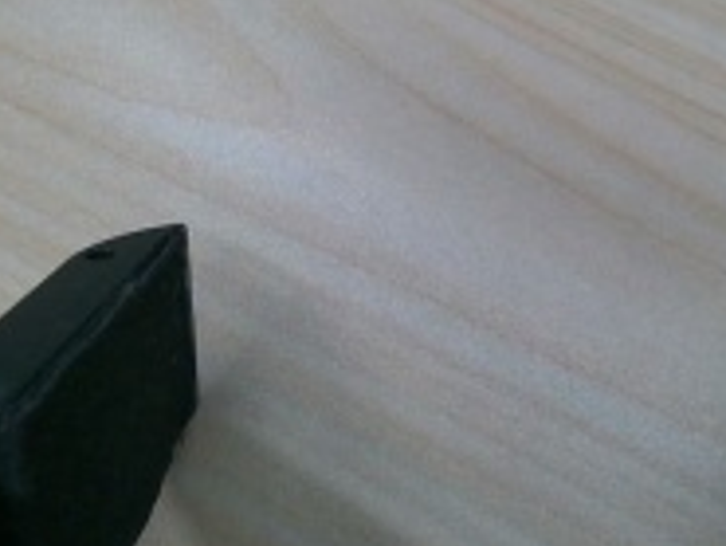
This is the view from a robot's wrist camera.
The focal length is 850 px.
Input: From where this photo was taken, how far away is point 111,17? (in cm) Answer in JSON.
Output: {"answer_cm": 13.4}
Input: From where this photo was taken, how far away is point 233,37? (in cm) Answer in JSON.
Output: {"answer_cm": 13.1}
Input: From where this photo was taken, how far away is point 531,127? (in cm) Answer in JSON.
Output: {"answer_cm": 12.0}
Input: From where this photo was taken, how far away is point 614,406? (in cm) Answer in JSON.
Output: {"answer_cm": 10.3}
